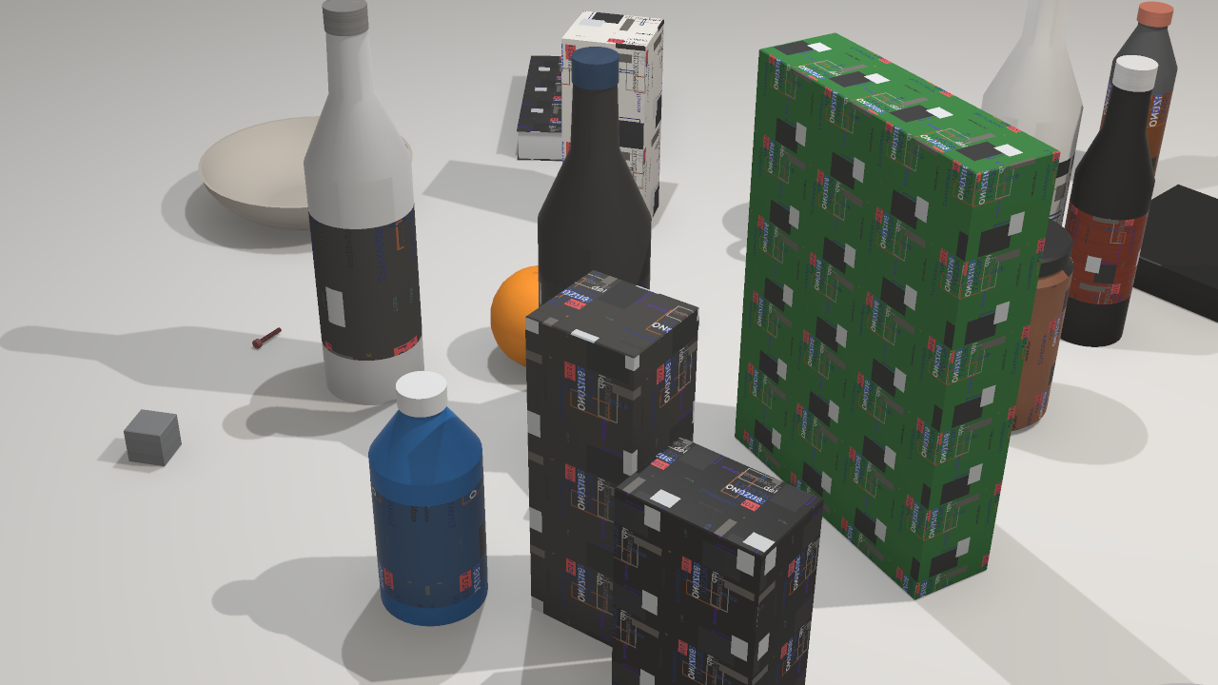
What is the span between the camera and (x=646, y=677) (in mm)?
891

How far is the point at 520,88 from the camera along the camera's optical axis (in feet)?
5.593

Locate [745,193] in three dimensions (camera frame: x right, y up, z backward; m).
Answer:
(0.129, 0.141, -1.497)

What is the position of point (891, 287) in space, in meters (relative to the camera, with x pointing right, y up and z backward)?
(0.169, 0.033, -0.944)

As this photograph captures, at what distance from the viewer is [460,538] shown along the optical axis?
958mm

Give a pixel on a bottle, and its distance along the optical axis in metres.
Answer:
(362, 225), 1.110 metres

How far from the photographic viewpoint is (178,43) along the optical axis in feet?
5.930

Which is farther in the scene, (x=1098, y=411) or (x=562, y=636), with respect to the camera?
(x=1098, y=411)

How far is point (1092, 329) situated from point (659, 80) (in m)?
0.428

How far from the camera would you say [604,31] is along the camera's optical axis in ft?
4.418

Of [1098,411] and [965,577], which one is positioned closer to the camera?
[965,577]

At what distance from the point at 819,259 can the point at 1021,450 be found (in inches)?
10.18

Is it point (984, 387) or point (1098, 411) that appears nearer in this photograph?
point (984, 387)

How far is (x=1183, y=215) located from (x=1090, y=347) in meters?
0.215

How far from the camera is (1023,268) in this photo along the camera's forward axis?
0.907 meters

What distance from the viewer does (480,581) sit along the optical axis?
3.252ft

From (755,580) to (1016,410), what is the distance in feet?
1.383

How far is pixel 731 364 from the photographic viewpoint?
1244 mm
